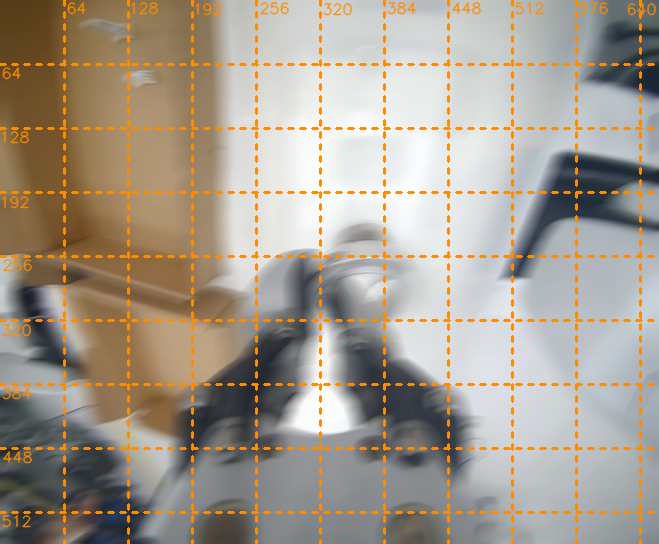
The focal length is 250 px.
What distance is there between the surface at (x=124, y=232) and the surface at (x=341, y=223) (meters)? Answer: 0.294 m
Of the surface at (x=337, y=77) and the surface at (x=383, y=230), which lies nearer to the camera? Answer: the surface at (x=337, y=77)
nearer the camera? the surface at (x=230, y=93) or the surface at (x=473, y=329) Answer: the surface at (x=230, y=93)
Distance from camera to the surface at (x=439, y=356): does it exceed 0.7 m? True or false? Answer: false
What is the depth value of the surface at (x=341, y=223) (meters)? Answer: 0.267 m
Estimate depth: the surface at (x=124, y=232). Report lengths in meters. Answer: 0.323 m
